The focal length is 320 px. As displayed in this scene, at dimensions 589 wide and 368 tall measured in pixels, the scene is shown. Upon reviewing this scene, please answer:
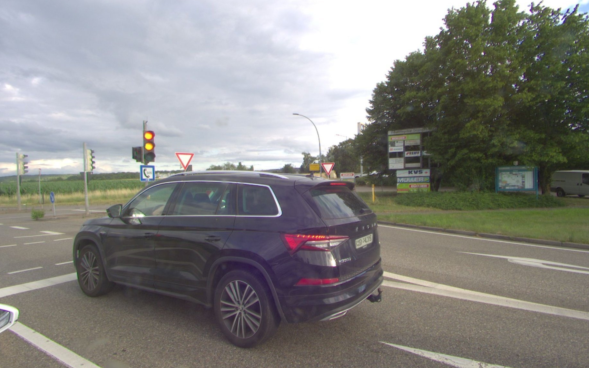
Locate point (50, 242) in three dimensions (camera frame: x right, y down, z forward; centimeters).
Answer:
(-687, 158, 898)

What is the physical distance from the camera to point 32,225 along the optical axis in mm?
13291

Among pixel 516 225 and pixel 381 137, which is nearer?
pixel 516 225

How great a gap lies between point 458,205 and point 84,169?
67.7 ft

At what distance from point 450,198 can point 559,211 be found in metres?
4.90

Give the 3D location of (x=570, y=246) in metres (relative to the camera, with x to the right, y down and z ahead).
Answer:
(6.80, 1.49, 7.71)

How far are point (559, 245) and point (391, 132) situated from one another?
18632 mm

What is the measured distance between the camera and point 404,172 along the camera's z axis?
82.5ft

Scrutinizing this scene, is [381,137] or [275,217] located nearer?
[275,217]

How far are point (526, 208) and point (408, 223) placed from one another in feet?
36.2

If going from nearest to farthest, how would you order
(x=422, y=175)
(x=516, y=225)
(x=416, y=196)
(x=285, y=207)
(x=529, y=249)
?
(x=285, y=207) → (x=529, y=249) → (x=516, y=225) → (x=416, y=196) → (x=422, y=175)

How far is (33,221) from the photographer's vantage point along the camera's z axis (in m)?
15.0

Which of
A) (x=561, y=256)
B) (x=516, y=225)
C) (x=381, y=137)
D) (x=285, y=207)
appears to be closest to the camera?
(x=285, y=207)

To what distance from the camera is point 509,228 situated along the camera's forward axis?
9880 millimetres

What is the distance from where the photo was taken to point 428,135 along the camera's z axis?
79.6ft

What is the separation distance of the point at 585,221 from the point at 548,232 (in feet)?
13.9

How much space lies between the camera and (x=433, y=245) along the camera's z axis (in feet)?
26.5

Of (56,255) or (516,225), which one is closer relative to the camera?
(56,255)

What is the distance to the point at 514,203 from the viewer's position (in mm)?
18127

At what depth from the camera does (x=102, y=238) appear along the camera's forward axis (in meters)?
4.31

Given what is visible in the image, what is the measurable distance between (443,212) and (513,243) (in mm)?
8281

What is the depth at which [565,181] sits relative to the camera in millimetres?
24100

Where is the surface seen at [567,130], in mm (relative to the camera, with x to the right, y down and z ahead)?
(15391, -2908, 17652)
